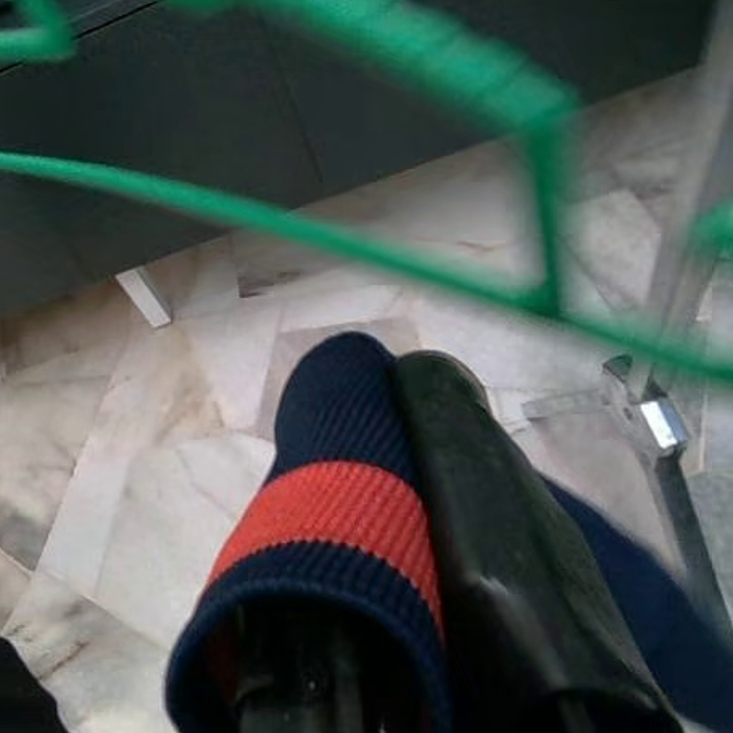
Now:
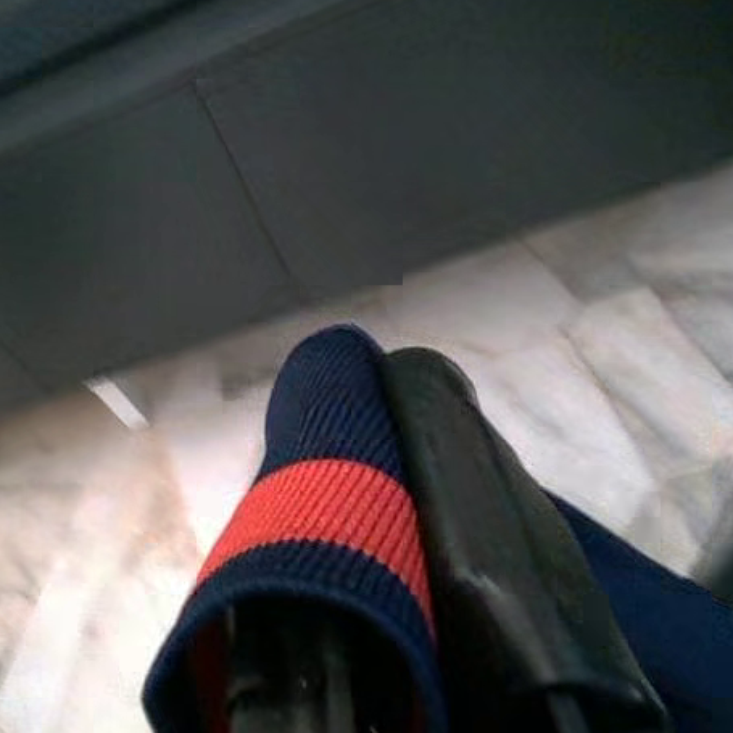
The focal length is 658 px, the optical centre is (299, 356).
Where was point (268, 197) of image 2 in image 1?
[299, 83]
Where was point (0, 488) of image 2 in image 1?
[30, 384]
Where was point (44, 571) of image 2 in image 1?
[78, 448]
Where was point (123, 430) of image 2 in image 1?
[146, 325]
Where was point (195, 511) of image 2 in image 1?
[220, 391]
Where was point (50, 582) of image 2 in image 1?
[85, 456]
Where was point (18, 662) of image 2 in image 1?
[62, 523]
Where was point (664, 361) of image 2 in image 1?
[640, 248]
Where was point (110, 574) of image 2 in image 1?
[142, 446]
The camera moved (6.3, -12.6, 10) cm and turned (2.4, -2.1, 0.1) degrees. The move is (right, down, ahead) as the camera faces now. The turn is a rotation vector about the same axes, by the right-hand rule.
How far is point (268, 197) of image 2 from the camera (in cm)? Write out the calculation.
In image 1: (299, 83)
Lens distortion: small
Without the rotation = (299, 83) rotated by (-2.4, 2.1, -0.1) degrees = (322, 115)
Shift in y = 115 - 197 = -82 px
Pixels from centre = 115 - 356 = -241 px
Depth = (focal length * move down - pixels from centre * move ahead) / shift = (658 * (-12.6) - (-241) * 10) / (-82) = (-8290.8 - (-2410)) / (-82) = -5880.8 / (-82) = 71.7 cm
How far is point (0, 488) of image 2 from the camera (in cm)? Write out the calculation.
In image 1: (30, 384)
Lens distortion: small
Without the rotation = (30, 384) rotated by (-2.4, 2.1, -0.1) degrees = (57, 412)
Shift in y = 412 - 488 = -76 px
Pixels from centre = 412 - 356 = 56 px
Depth = (focal length * move down - pixels from centre * move ahead) / shift = (658 * (-12.6) - 56 * 10) / (-76) = (-8290.8 - 560) / (-76) = -8850.8 / (-76) = 116.5 cm
